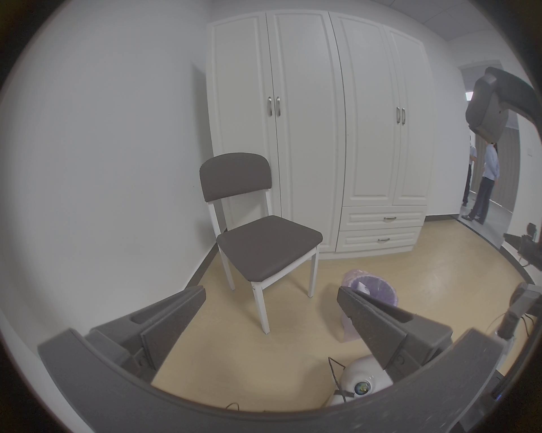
Tell me how much more distant point (403, 224) is than point (332, 109). Tell me briefly.
8.8 inches, approximately.
Tell me how much more distant point (218, 126) is than point (390, 301). Tell me briefly.
11.9 inches, approximately.
Tell me how much more distant point (388, 239) is than point (338, 141). Tell me briefly.
8.5 inches, approximately.
In this picture, how far from the camera is point (224, 302)? Tell me briefly.
About 31.3 inches.
What's the 3D distance point (224, 302) to point (388, 239)? Answer in a sentence.
I get 49.9 inches.
Give the 3D distance separating point (338, 141) and point (218, 126). Tell me briefly.
Around 27.9 inches, point to point.
